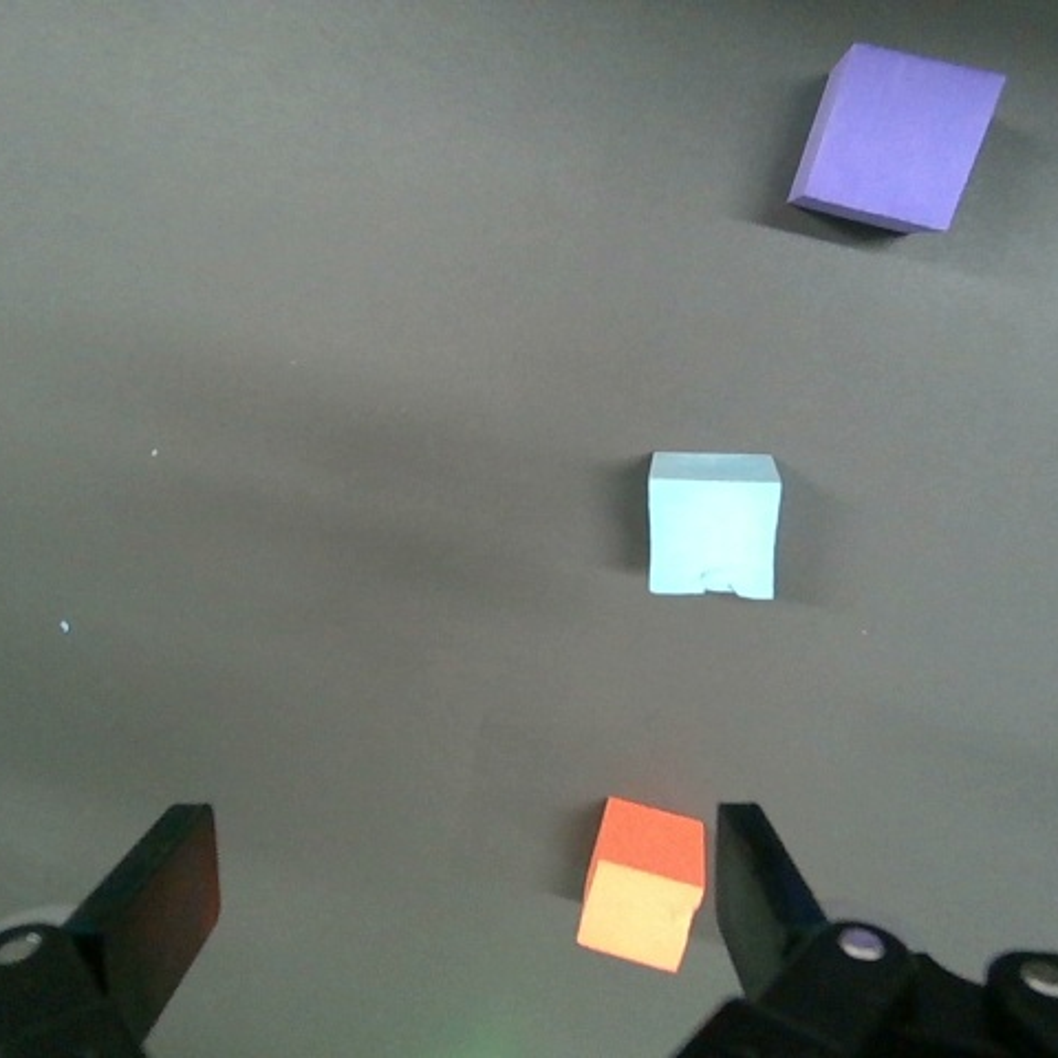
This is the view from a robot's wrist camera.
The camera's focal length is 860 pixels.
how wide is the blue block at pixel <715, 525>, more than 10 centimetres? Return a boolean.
false

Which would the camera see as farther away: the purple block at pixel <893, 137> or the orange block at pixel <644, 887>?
the orange block

